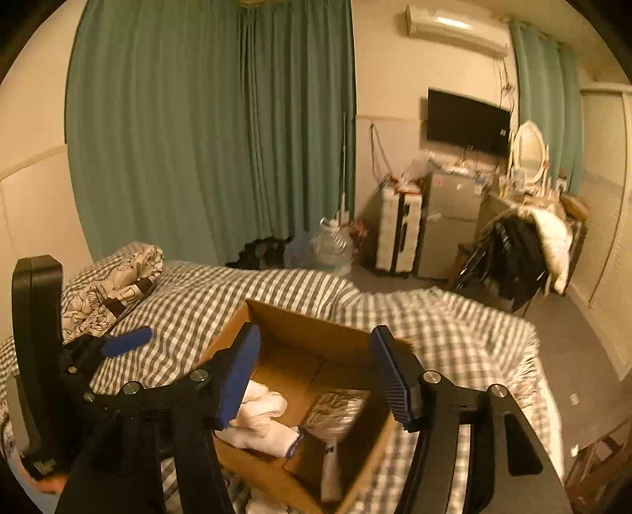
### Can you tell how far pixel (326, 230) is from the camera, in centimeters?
About 154.8cm from the camera.

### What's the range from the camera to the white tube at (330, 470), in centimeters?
Looks like 18.3cm.

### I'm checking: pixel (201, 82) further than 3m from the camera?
no

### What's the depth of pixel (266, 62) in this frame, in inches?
Pixel (266, 62) sits about 61.6in away.

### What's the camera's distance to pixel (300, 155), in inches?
Somewhere near 77.4in.

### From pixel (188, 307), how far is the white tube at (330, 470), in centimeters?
34.8cm or so.

